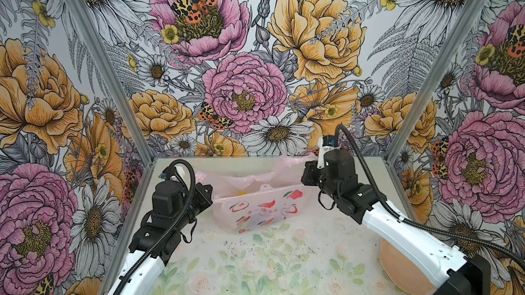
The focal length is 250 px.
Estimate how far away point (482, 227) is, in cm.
77.3
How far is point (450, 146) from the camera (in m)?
0.89
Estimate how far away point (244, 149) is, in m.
1.24
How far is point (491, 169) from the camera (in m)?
0.74
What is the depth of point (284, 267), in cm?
89.6
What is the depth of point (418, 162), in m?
1.07
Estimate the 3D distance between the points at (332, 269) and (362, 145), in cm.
64.5
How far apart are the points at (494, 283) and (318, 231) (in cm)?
52.5
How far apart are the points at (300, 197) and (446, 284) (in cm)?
44.8
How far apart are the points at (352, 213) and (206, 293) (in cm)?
56.9
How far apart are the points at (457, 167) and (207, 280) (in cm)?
93.6
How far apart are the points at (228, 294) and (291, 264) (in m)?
0.24
